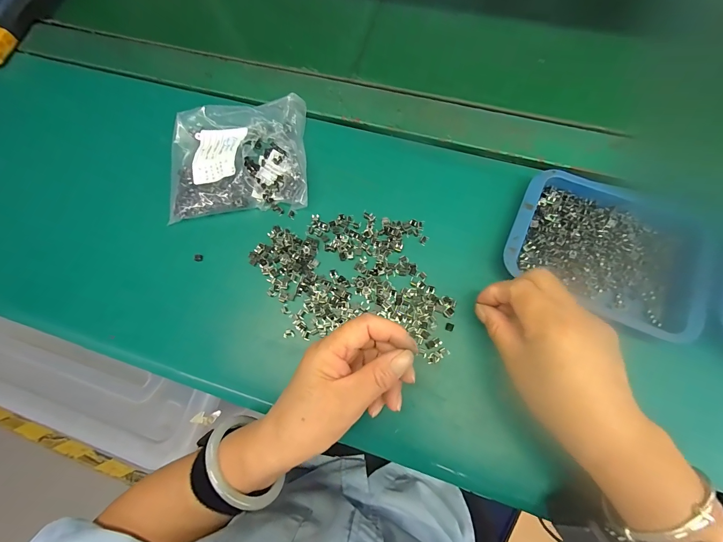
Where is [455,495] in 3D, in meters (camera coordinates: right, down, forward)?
(0.123, 0.295, 0.424)

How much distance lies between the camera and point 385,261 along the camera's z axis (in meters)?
0.305

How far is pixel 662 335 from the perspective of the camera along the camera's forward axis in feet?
0.860

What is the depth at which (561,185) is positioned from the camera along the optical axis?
306 millimetres

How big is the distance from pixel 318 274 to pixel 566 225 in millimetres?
233

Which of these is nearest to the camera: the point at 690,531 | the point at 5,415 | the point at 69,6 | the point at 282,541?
the point at 690,531

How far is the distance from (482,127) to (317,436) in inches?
13.19

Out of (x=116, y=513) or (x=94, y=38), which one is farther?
(x=94, y=38)

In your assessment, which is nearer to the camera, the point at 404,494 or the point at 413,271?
the point at 413,271

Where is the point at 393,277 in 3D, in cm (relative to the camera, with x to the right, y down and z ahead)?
(3.0, 0.6, 30.4)

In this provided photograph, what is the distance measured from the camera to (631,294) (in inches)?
11.08

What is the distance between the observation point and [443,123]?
346 millimetres

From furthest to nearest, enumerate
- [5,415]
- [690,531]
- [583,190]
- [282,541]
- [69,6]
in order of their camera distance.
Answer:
[5,415], [69,6], [583,190], [282,541], [690,531]

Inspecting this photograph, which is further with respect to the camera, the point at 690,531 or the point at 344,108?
the point at 344,108

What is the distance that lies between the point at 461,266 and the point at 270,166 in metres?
0.234

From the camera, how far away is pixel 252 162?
34.7 cm

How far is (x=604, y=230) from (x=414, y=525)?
0.359 m

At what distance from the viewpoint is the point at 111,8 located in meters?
0.554

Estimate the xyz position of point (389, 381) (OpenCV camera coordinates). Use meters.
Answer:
(0.019, 0.076, 0.221)

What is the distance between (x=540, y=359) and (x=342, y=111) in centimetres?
31.0

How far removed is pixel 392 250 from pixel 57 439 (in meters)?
1.343

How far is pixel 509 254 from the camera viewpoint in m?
0.282

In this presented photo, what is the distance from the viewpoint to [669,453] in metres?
0.191
